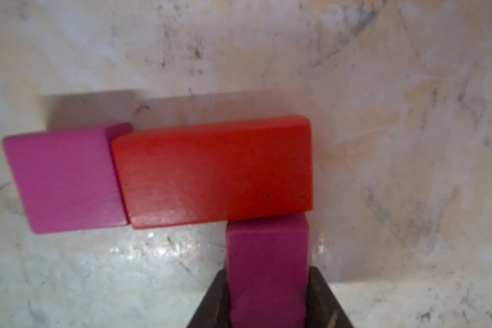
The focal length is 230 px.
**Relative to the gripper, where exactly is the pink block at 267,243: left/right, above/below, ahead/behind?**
Right: 0.0cm, up: 2.9cm and back: 0.5cm.

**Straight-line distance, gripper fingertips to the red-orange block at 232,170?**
5.2cm.

